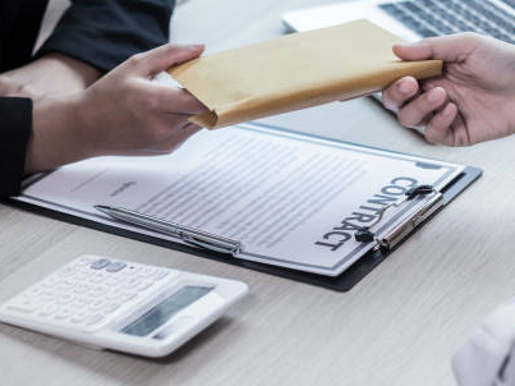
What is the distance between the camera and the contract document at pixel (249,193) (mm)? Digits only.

1002

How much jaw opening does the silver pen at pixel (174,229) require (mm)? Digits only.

9

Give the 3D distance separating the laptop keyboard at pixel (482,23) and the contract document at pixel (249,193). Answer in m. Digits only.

0.309

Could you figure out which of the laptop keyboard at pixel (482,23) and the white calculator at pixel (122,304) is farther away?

laptop keyboard

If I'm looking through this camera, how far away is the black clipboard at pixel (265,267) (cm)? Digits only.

92.7

